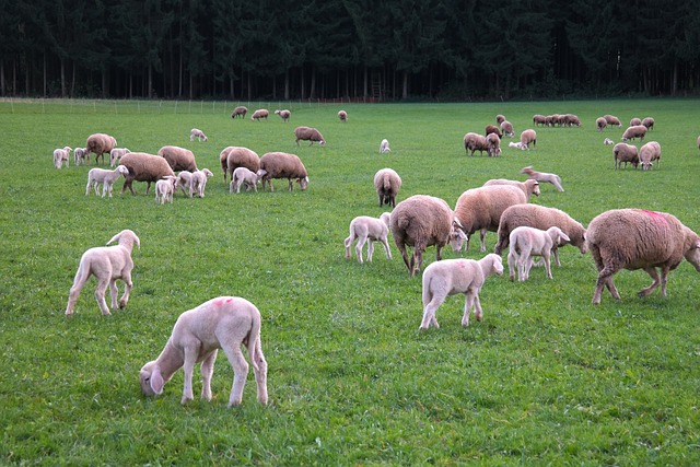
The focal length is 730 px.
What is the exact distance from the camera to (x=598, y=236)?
11.0m

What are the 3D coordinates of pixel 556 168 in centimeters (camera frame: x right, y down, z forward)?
(821, -257, 2897)

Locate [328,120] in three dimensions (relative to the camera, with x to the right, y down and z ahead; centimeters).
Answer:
(-172, -907, 5859)

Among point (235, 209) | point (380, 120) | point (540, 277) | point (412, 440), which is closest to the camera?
point (412, 440)

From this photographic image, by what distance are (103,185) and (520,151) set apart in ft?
73.1

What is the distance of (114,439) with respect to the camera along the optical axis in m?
6.44

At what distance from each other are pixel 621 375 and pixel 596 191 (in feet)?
51.3

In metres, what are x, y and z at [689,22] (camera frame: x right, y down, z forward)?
(34.43, -21.40, 73.75)

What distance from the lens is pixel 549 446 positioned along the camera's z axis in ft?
21.0

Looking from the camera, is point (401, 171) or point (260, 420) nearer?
point (260, 420)

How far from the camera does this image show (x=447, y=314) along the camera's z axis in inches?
408

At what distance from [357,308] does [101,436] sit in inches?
188

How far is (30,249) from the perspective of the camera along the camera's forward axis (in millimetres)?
14133

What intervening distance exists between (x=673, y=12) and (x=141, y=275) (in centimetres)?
8011

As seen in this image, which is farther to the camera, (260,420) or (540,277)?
(540,277)

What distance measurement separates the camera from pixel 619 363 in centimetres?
833

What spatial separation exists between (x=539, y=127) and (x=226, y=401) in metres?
51.1

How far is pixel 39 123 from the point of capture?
44.5 meters

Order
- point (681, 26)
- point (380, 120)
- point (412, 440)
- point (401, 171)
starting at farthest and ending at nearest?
point (681, 26)
point (380, 120)
point (401, 171)
point (412, 440)

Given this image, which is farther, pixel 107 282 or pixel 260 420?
pixel 107 282

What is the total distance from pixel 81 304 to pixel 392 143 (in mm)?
30754

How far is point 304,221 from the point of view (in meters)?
18.0

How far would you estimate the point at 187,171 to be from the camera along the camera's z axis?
24250 mm
